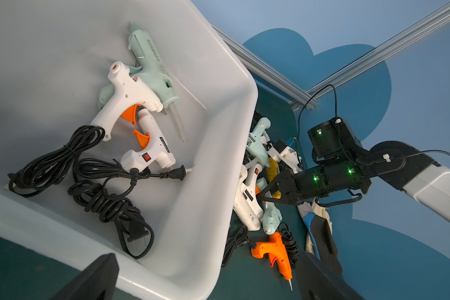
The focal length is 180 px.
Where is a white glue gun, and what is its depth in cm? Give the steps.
Position in the image: (133, 93)
Opposite edges: (90, 124), (143, 82)
Apparent size = sqrt((143 - 90)^2 + (124 - 82)^2) = 68 px
Physical size: about 9.3 cm
Distance from the camera = focal length * physical size / apparent size = 180 * 9.3 / 68 = 24.6 cm
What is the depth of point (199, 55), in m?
0.359
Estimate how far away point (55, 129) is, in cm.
23.9
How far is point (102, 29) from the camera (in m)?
0.298
